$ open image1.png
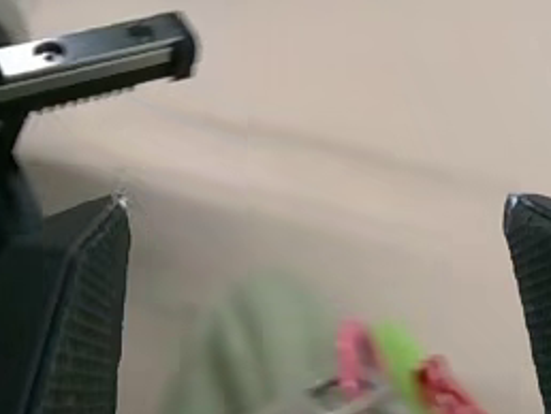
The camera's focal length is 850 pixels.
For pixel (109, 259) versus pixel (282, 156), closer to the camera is pixel (109, 259).
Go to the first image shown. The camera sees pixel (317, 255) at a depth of 35.2 cm.
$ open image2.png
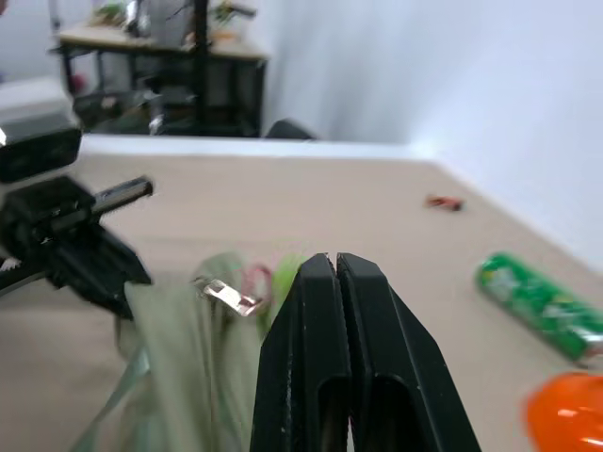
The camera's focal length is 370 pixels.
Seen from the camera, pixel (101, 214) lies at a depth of 22.3 cm.
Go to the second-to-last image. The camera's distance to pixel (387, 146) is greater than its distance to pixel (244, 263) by 7.7 cm.
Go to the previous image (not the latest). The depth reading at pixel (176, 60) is 18.3 cm.
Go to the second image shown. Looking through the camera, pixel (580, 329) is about 38.5 cm away.
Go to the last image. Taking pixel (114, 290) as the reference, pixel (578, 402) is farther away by 12.2 cm.
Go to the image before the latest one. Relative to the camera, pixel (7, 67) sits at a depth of 16.2 cm.
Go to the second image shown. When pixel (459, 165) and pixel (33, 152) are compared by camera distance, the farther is pixel (459, 165).
